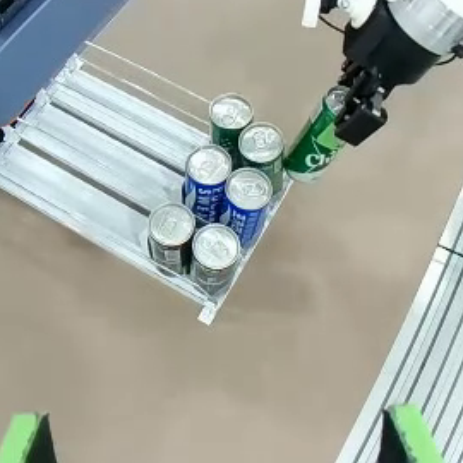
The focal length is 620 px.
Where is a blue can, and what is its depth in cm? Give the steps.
Position in the image: (247, 192)
Endpoints: (225, 200), (264, 212)
Span in pixels = √((264 − 225)² + (212 − 200)²) = 41 px
True span ≈ 4.5 cm
Depth = focal length × true span / span in pixels = 620 × 4.5 / 41 = 68.0 cm
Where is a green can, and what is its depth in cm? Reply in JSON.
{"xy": [316, 144], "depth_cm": 68.4}
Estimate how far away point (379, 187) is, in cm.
84.8
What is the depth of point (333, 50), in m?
0.935
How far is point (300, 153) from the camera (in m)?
0.715
